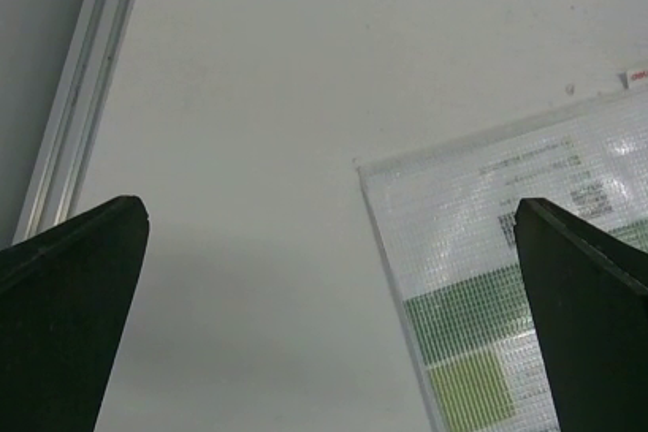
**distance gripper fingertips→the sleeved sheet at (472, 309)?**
Distance from the claw tips to the sleeved sheet at (472, 309) is estimated at 23.3 centimetres.

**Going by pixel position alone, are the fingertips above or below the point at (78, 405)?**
The fingertips appear above the point at (78, 405) in the picture.

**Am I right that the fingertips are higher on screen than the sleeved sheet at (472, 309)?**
Yes.

